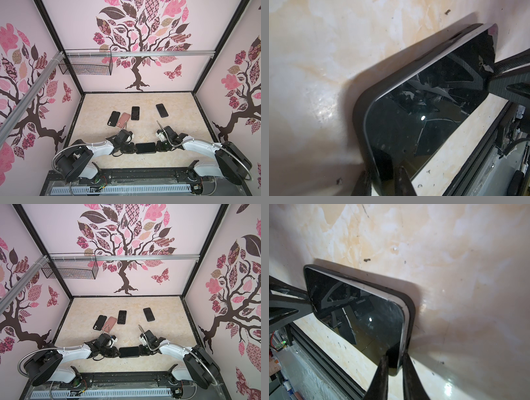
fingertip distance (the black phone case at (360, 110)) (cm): 5
